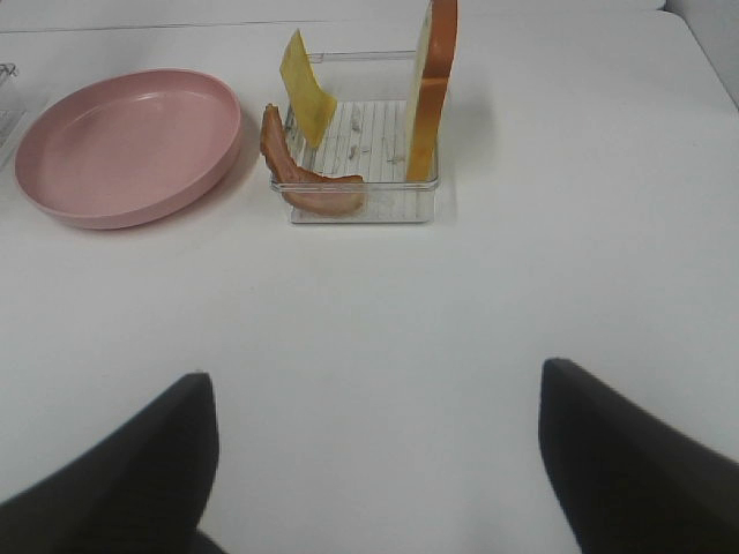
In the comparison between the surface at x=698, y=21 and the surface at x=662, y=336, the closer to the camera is the surface at x=662, y=336.
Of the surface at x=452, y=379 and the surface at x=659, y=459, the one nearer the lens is the surface at x=659, y=459.
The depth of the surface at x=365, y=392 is 0.379 m.
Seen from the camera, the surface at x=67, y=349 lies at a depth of 0.414 m.
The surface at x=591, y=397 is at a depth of 0.097 m.
